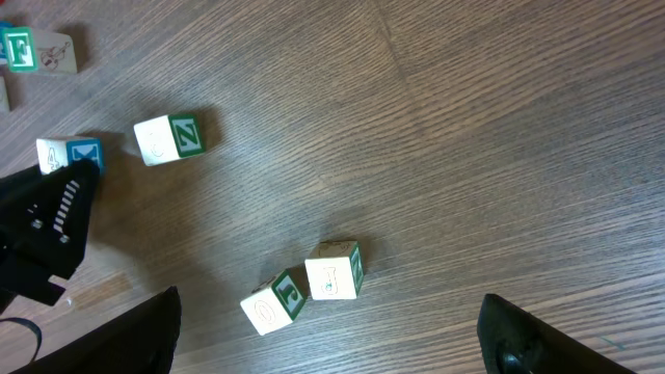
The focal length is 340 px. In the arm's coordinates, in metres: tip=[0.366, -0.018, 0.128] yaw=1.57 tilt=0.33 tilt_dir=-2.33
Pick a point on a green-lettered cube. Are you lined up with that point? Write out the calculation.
Green-lettered cube: pixel (273, 304)
Going straight down, the gripper lands at: (379, 197)
Offset right in the image ≈ -0.067 m
Offset up in the image ≈ -0.073 m
Image right, in the arm's axes = (cos(yaw), sin(yaw)) = (cos(1.57), sin(1.57)) = (0.001, 1.000)
Image up, in the arm's axes = (-sin(yaw), cos(yaw)) = (-1.000, 0.001)
Move = offset right * image right + offset up * image up = -0.067 * (0.001, 1.000) + (-0.073) * (-1.000, 0.001) = (0.073, -0.067) m
New position = tip + move = (0.366, -0.018) + (0.073, -0.067) = (0.439, -0.085) m
Length of the move = sqrt(0.073^2 + (-0.067)^2) = 0.099 m
Lined up (within 0.02 m)? 0.099 >= 0.02, so no
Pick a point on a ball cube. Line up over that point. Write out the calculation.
Ball cube: pixel (63, 150)
Going straight down, the gripper lands at: (379, 197)
Offset right in the image ≈ -0.233 m
Offset up in the image ≈ 0.028 m
Image right, in the arm's axes = (cos(yaw), sin(yaw)) = (cos(1.57), sin(1.57)) = (0.001, 1.000)
Image up, in the arm's axes = (-sin(yaw), cos(yaw)) = (-1.000, 0.001)
Move = offset right * image right + offset up * image up = -0.233 * (0.001, 1.000) + 0.028 * (-1.000, 0.001) = (-0.028, -0.233) m
New position = tip + move = (0.366, -0.018) + (-0.028, -0.233) = (0.338, -0.251) m
Length of the move = sqrt((-0.028)^2 + (-0.233)^2) = 0.235 m
Already lined up (within 0.02 m)? 0.235 >= 0.02, so no
